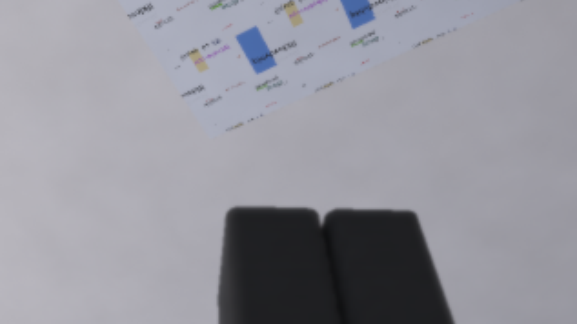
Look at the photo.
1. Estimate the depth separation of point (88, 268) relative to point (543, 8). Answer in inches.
3.0
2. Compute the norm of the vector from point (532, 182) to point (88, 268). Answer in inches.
11.4
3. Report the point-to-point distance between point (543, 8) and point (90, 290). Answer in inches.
12.9
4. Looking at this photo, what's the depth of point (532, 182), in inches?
16.9
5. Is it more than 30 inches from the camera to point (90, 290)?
No
